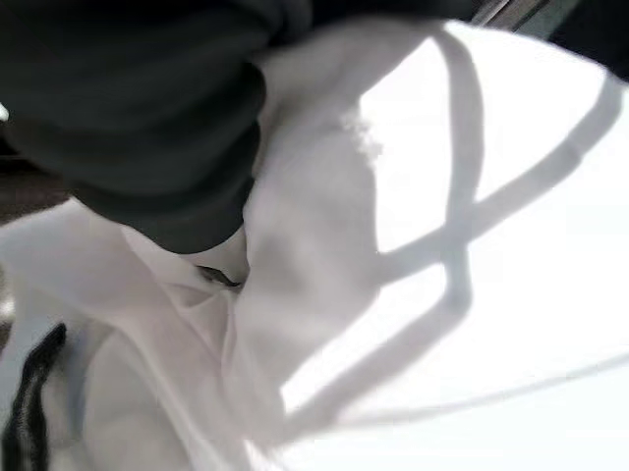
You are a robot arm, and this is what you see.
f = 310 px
1. does pixel [92, 81] exceed 0.03 meters in distance from the camera
Write 1 for yes and 0 for no.
1
2. Tell me the distance between pixel [92, 81] and pixel [177, 170].
0.023 meters
3. distance from camera to pixel [85, 24]?
0.061 meters
4. Tell me if pixel [213, 133] is nearer to the camera than 0.03 meters. Write 1 for yes and 0 for no.
0
